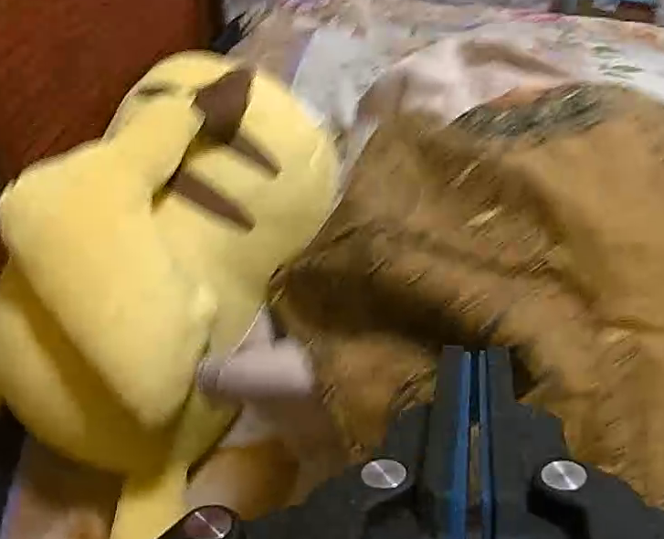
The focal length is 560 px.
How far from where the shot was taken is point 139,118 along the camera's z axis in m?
0.42

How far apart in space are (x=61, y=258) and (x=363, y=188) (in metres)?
0.22

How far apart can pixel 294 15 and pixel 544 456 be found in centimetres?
124.0

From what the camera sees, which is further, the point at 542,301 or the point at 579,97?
the point at 579,97

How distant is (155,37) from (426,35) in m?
0.57

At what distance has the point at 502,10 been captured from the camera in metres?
1.24

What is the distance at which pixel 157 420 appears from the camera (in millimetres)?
330

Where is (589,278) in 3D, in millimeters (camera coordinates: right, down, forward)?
(91, 4, 186)

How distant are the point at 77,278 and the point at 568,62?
1.04 metres

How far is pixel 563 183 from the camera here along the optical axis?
207 mm

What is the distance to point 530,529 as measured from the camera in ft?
0.23

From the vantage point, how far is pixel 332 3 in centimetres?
121.9

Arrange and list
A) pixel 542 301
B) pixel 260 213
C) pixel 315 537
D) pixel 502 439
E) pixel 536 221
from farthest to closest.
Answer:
pixel 260 213 → pixel 536 221 → pixel 542 301 → pixel 502 439 → pixel 315 537

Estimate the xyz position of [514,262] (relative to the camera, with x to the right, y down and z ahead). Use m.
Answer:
(0.064, -0.002, 0.192)

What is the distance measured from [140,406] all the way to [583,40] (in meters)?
1.19

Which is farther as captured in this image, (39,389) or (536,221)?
(39,389)

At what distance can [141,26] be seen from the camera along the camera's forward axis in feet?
2.90

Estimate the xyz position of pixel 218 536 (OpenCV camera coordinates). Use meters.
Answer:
(-0.018, 0.037, 0.072)

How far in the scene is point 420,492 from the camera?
8.0 centimetres

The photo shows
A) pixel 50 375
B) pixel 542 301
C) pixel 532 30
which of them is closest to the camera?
pixel 542 301

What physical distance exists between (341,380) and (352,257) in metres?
0.05

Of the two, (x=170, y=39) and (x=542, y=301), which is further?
(x=170, y=39)

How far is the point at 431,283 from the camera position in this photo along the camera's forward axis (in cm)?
17.6
